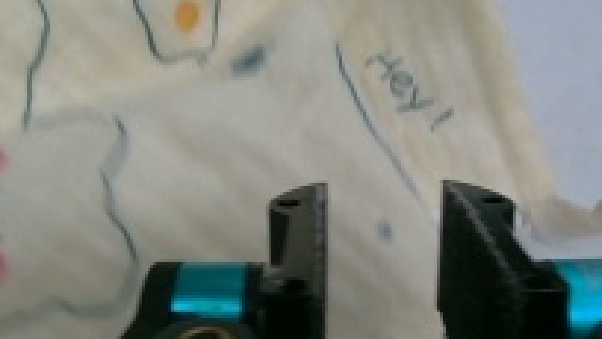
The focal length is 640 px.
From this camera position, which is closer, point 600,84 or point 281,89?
point 281,89

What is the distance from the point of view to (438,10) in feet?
0.661

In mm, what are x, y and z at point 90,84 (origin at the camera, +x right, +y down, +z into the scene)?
(-57, -23, 176)

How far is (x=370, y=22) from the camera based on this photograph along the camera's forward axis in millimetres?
196

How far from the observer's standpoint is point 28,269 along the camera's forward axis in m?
0.134

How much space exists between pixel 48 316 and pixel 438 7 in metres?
0.143

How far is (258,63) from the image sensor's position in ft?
0.598

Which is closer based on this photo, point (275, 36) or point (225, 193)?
point (225, 193)

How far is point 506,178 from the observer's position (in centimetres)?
18.8

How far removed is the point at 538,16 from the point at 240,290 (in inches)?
8.19

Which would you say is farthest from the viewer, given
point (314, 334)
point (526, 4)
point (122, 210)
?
point (526, 4)

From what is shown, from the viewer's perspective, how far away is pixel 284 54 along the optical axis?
0.605 ft

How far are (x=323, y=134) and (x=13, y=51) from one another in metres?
0.084

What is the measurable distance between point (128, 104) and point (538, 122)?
129mm

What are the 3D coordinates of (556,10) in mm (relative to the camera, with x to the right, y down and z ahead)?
(100, -62, 251)

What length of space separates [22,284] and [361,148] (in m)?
0.088

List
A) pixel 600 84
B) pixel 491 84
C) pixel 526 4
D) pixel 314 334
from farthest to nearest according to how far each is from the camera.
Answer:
pixel 526 4 > pixel 600 84 > pixel 491 84 > pixel 314 334

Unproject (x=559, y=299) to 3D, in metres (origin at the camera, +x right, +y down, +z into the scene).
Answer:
(0.030, 0.015, 0.073)

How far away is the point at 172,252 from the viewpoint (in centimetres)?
15.2

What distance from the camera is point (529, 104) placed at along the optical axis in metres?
0.213

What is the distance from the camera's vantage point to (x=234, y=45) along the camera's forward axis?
18.8 centimetres
